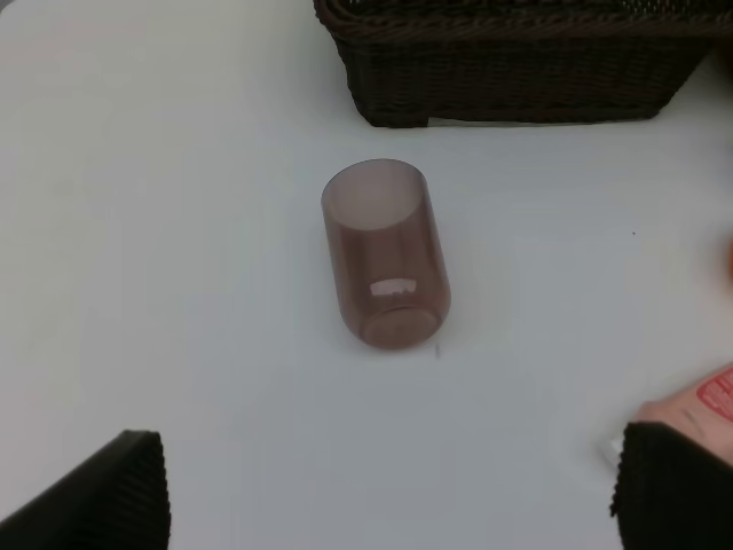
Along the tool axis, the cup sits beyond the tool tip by 26.8 centimetres.
